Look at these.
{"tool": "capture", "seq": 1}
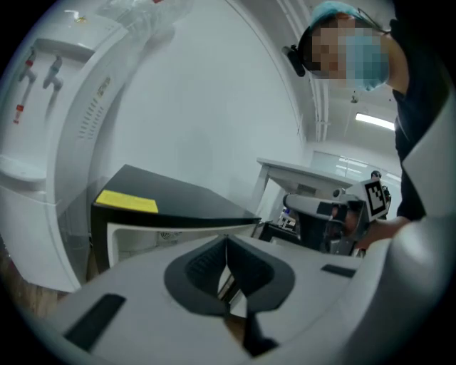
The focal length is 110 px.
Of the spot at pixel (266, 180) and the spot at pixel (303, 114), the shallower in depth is the spot at pixel (266, 180).
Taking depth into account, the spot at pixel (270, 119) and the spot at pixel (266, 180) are 89.0 cm apart.
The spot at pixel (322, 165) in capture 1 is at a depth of 272.1 cm.
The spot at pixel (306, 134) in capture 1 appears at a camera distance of 287.2 cm.
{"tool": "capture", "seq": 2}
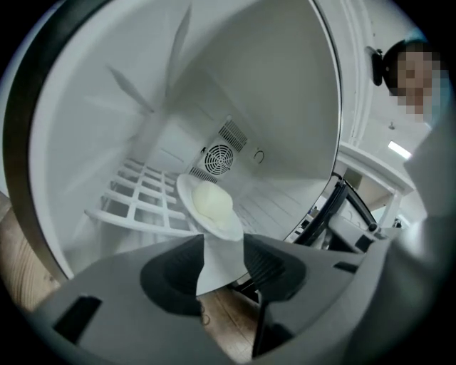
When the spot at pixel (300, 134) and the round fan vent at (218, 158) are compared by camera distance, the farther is the round fan vent at (218, 158).
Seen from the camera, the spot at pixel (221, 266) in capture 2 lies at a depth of 28.9 cm.
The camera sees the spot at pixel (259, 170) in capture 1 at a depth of 116.4 cm.
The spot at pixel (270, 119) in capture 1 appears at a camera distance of 108.3 cm.
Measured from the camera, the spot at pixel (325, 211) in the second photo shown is 22.3 cm away.
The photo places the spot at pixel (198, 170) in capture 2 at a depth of 25.6 cm.
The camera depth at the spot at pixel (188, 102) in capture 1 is 46.7 cm.
